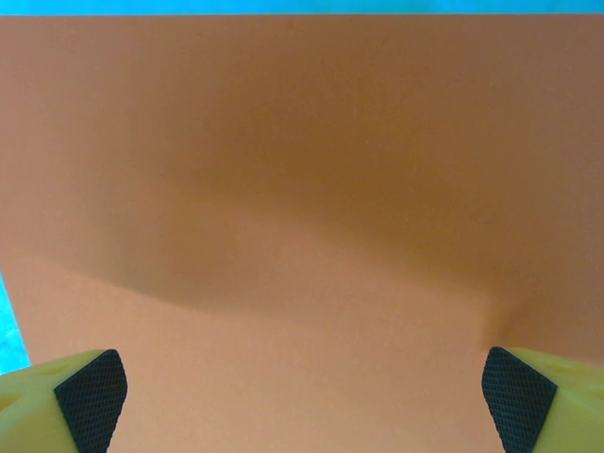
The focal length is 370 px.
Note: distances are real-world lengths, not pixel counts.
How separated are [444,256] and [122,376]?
0.284ft

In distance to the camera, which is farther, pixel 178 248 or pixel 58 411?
pixel 178 248

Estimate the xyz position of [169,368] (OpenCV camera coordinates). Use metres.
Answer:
(-0.042, 0.047, 0.122)

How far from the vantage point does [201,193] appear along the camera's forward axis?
0.314 ft

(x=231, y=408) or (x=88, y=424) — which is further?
(x=231, y=408)

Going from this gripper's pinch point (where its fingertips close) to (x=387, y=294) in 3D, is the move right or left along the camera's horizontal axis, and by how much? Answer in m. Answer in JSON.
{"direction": "right", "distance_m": 0.022}

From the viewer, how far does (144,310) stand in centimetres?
11.4

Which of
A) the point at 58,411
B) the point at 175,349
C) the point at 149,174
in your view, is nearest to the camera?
the point at 58,411

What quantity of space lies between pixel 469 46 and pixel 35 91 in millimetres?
102

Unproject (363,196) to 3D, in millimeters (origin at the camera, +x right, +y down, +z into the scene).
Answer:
(16, -7, 89)

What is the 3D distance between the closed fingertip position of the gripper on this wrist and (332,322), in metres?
0.017

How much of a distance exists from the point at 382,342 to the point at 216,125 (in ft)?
0.240

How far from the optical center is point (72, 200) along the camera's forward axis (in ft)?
0.337

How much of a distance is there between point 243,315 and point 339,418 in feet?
0.155

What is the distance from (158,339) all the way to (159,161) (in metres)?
0.058

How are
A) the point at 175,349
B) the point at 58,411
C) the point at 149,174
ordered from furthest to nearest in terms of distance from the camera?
the point at 175,349, the point at 149,174, the point at 58,411

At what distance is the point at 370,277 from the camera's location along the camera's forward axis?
9.7cm

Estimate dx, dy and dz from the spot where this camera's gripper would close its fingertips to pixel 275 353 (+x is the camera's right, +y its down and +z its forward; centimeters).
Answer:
(-0.8, 0.3, 1.9)

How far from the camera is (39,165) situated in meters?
0.100

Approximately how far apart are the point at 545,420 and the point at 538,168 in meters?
0.051

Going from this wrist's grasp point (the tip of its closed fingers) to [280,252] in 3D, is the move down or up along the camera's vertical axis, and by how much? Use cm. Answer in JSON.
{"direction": "up", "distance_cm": 2.9}

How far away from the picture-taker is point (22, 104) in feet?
0.307

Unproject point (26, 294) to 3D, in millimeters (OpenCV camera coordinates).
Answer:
(-88, 22, 119)

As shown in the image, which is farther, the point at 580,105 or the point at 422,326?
the point at 422,326

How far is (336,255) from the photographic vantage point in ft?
0.316

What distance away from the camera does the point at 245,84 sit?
83 millimetres

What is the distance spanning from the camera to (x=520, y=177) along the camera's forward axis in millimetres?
82
